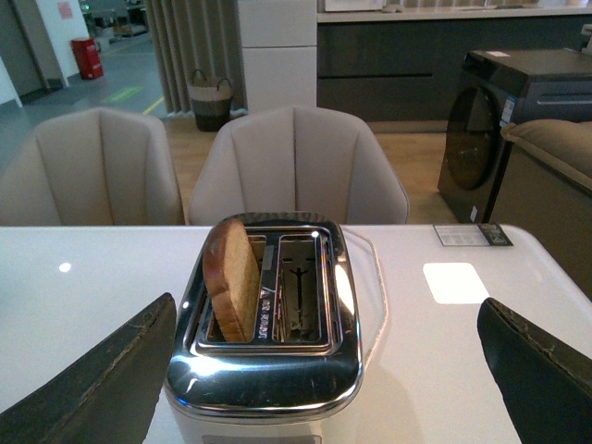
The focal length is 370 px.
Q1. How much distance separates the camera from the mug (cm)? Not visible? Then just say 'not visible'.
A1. not visible

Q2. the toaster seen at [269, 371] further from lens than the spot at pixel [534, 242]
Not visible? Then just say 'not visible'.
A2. No.

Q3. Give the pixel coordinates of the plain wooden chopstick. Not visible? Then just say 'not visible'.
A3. not visible

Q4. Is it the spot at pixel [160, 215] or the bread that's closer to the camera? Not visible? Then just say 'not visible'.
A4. The bread.

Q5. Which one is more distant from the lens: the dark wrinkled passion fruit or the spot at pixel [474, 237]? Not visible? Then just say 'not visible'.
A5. not visible

